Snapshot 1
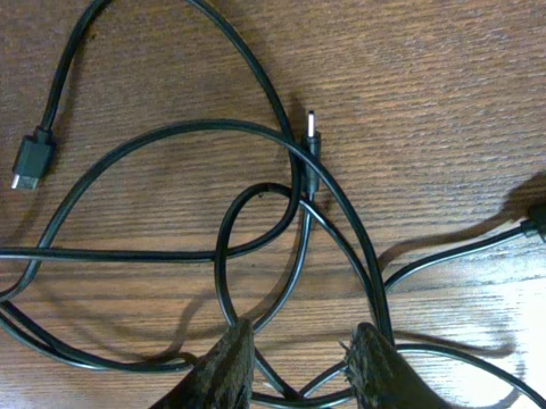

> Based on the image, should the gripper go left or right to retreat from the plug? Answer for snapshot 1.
right
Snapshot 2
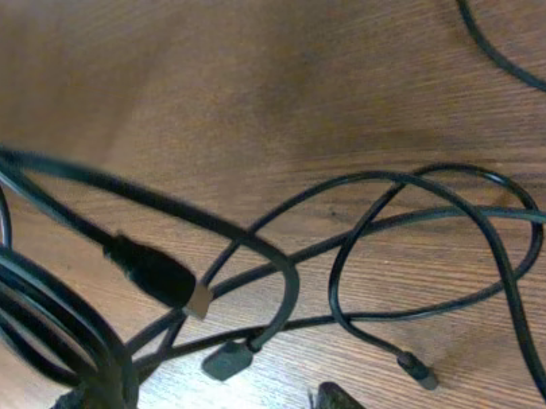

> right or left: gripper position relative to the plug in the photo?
left
